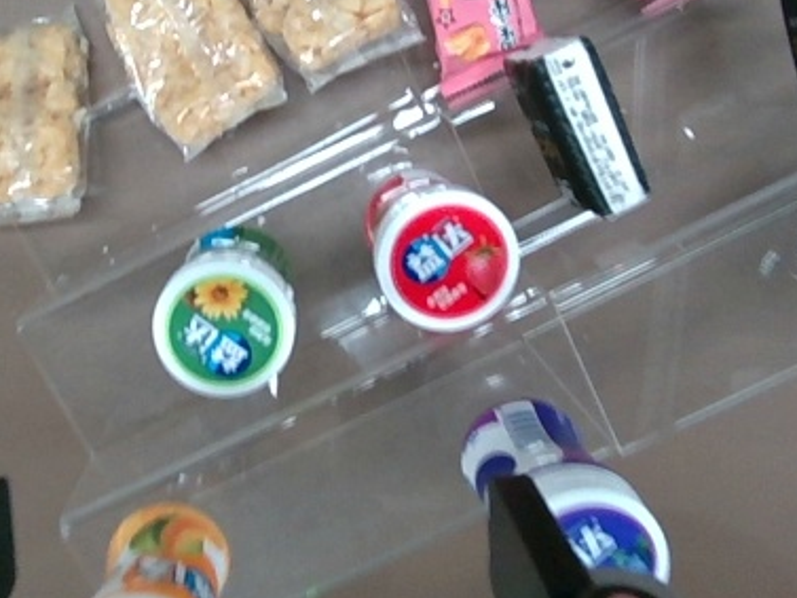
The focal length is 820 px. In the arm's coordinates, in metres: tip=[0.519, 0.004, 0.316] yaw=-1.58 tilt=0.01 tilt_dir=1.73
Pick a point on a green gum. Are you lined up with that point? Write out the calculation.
Green gum: at (227, 311)
Spot straight below the gripper: (289, 287)
Offset right in the picture: about -0.024 m
Offset up in the picture: about -0.008 m
Picture right, in the arm's axes = (cos(yaw), sin(yaw)) = (cos(-1.58), sin(-1.58)) = (-0.009, -1.000)
Picture up, in the arm's axes = (-sin(yaw), cos(yaw)) = (1.000, -0.009)
Move = offset right * picture right + offset up * picture up = -0.024 * (-0.009, -1.000) + (-0.008) * (1.000, -0.009) = (-0.008, 0.024) m
Target = tip + move = (0.519, 0.004) + (-0.008, 0.024) = (0.511, 0.028) m
Distance to move = sqrt((-0.008)^2 + 0.024^2) = 0.025 m
Lined up (within 0.02 m)? 0.025 >= 0.02, so no
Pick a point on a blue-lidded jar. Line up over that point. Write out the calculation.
Blue-lidded jar: at (586, 512)
Spot straight below the gripper: (289, 287)
Offset right in the picture: about 0.098 m
Offset up in the picture: about -0.062 m
Picture right, in the arm's axes = (cos(yaw), sin(yaw)) = (cos(-1.58), sin(-1.58)) = (-0.009, -1.000)
Picture up, in the arm's axes = (-sin(yaw), cos(yaw)) = (1.000, -0.009)
Move = offset right * picture right + offset up * picture up = 0.098 * (-0.009, -1.000) + (-0.062) * (1.000, -0.009) = (-0.063, -0.097) m
Target = tip + move = (0.519, 0.004) + (-0.063, -0.097) = (0.456, -0.093) m
Distance to move = sqrt((-0.063)^2 + (-0.097)^2) = 0.116 m
Lined up to begin with (within 0.02 m)? 0.116 >= 0.02, so no
